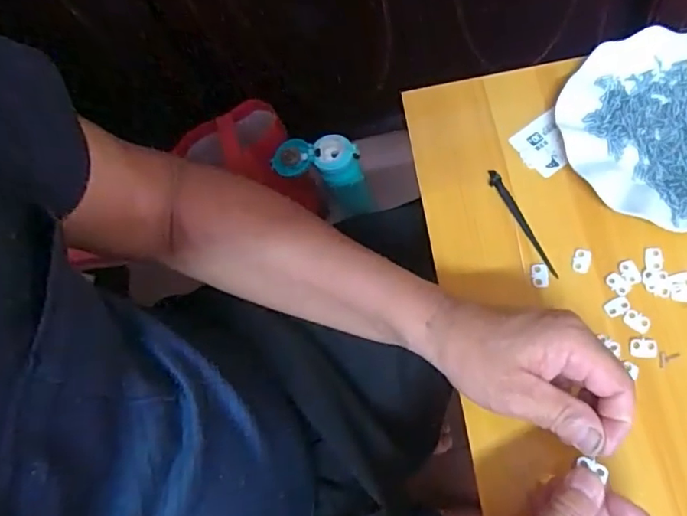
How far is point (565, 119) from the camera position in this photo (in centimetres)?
41.2

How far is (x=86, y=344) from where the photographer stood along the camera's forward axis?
303 millimetres

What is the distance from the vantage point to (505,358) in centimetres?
29.6

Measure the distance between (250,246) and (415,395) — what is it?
20.4 cm

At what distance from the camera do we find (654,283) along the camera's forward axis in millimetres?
367

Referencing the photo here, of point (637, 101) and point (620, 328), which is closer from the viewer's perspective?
point (620, 328)

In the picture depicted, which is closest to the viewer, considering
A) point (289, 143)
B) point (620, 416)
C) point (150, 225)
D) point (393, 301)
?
point (620, 416)

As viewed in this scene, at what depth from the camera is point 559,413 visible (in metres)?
0.291

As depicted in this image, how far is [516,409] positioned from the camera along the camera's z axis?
29.4cm

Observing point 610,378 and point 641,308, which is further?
point 641,308

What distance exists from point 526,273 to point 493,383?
13.0cm

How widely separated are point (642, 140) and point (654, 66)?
0.072m

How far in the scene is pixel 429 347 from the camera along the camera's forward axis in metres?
0.323

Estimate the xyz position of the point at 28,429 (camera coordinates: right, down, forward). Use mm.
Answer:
(-123, 69, 256)

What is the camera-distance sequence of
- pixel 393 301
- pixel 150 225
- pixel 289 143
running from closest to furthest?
pixel 393 301 → pixel 150 225 → pixel 289 143

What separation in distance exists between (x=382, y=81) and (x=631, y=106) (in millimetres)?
537

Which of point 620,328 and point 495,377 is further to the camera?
point 620,328

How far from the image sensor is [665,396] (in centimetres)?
34.1

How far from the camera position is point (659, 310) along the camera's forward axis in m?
0.361

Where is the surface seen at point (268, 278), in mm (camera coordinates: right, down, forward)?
(-47, 13, 390)

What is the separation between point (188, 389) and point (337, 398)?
0.489 ft

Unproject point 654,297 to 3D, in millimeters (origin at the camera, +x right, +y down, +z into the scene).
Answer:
(230, 29, 364)

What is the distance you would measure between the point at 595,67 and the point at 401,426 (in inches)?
13.80
